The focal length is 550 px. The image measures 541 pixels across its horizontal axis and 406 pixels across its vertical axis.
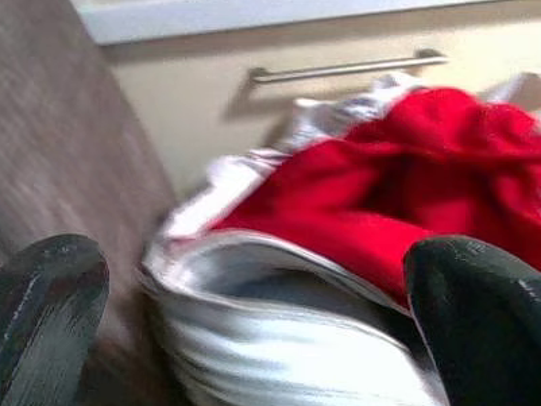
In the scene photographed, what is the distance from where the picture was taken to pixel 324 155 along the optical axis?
1.176 ft

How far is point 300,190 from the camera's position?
14.29 inches

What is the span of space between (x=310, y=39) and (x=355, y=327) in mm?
396

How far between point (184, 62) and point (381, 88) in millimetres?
196

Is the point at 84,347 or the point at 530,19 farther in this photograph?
the point at 530,19

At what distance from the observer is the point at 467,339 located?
0.279ft

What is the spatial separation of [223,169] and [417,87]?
0.193 m

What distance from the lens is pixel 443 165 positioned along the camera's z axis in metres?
0.340

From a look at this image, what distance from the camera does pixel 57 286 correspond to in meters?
0.075

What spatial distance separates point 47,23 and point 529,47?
50.8 cm

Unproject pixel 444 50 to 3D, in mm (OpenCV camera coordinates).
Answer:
(185, -164, 612)

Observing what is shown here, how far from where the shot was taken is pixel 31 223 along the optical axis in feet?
0.757

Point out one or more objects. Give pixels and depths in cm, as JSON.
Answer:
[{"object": "white clothes", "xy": [288, 370], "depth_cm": 22.0}]

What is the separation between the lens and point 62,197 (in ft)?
0.937

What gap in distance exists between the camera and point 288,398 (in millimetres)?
217

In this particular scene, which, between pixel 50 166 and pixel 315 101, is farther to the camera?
pixel 315 101

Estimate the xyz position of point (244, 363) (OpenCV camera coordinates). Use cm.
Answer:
(-1.0, 6.4, 21.8)

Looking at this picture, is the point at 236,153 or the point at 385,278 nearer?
the point at 385,278
